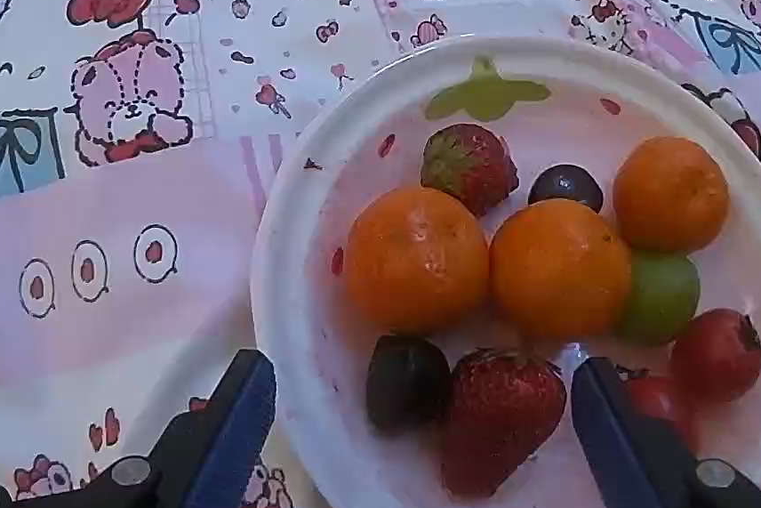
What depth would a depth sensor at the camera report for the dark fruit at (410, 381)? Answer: 14.1 cm
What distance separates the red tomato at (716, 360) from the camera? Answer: 15.4 cm
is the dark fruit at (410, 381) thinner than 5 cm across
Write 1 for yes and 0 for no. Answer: 1
